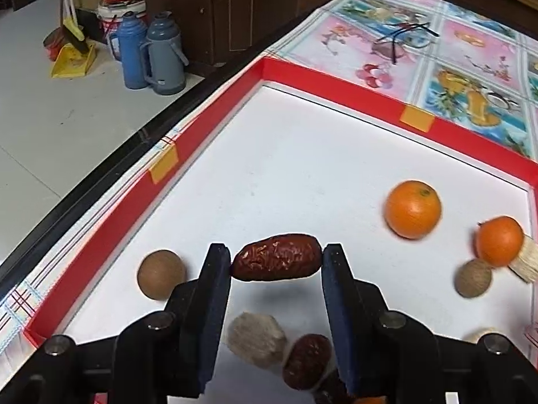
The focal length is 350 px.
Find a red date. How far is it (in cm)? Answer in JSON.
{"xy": [276, 264], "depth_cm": 11.5}
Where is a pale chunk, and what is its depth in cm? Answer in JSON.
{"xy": [531, 262], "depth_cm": 17.6}
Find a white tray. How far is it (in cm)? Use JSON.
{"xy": [313, 142], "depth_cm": 25.6}
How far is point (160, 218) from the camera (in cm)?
20.0
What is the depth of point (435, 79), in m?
0.36
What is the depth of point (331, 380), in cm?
13.4
